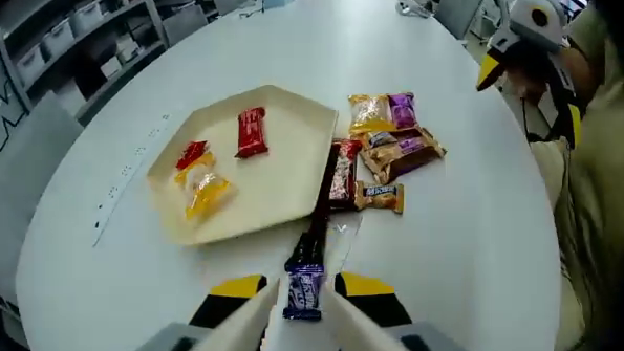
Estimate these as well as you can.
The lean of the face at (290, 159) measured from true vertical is 89°.
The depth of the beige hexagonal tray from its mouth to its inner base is 0.024 m.
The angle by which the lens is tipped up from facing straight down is 38°.
